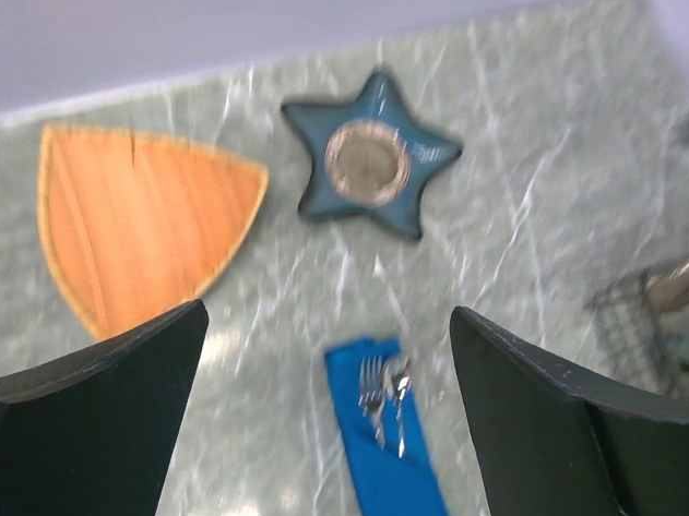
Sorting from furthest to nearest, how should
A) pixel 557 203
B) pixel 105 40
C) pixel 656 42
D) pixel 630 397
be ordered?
pixel 656 42, pixel 557 203, pixel 105 40, pixel 630 397

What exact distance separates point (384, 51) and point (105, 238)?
41.9 cm

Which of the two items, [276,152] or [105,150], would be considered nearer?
[105,150]

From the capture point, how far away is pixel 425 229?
52.8cm

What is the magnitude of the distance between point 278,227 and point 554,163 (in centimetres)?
39.5

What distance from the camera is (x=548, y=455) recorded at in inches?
3.06

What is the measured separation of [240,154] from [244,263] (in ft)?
0.428

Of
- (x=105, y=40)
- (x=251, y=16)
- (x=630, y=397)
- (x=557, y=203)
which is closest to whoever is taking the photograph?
(x=630, y=397)

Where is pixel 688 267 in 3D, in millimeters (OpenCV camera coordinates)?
(404, 12, 497)

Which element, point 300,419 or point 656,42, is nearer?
point 300,419

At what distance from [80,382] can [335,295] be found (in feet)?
1.341

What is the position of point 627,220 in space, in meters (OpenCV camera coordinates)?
(0.400, -0.053, 0.600)

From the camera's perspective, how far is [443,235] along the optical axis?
532 mm

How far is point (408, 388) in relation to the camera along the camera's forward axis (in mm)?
470

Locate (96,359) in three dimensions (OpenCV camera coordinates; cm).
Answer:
(-5.4, 2.2, 9.1)

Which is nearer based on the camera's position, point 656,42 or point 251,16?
point 251,16

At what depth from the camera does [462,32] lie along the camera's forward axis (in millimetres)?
612

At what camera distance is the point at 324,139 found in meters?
0.512

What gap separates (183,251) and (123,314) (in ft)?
0.280

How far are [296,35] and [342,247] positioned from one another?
26.2 centimetres

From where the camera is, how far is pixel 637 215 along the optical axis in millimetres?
606

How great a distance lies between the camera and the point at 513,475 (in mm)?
94

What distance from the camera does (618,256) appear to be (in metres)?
0.583
